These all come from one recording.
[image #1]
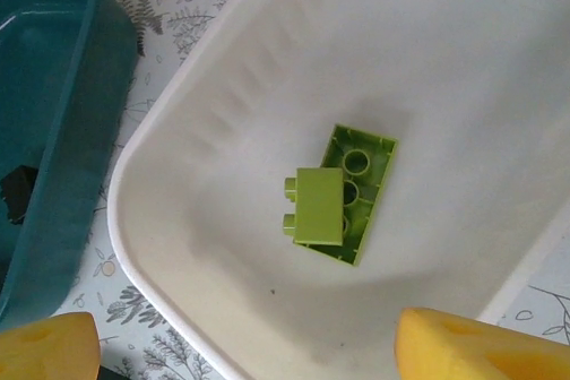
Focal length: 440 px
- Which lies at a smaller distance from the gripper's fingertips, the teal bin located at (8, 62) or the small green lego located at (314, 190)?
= small green lego
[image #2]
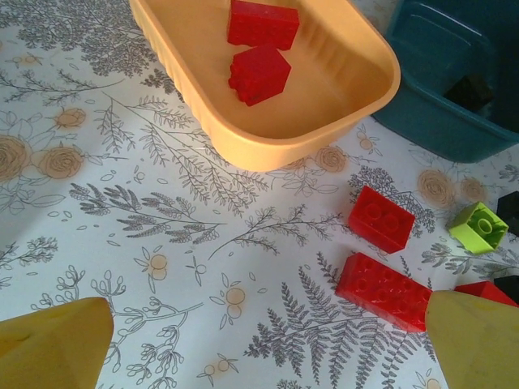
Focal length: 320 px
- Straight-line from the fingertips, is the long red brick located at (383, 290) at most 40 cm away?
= yes
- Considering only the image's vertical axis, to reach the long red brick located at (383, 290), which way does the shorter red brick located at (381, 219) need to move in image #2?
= down
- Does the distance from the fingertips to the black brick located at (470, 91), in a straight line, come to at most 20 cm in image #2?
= no
